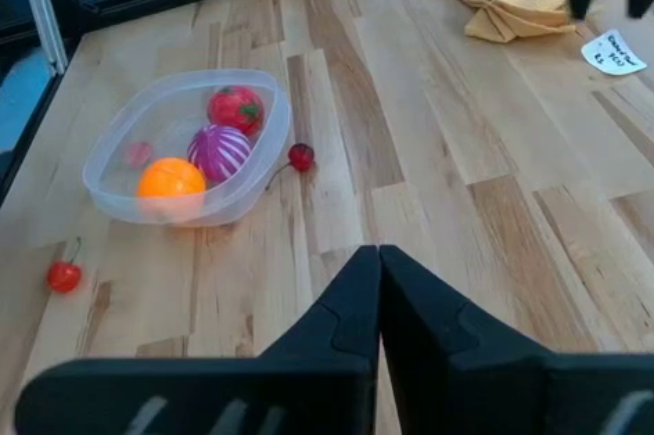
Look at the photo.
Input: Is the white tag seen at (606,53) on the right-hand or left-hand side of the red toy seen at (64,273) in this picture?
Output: Right.
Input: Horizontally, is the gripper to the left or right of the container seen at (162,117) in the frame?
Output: Right.
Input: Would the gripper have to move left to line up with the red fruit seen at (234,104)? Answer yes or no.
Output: Yes.
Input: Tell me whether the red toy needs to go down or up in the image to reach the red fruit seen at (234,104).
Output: Up.
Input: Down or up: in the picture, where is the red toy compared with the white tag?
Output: Down.
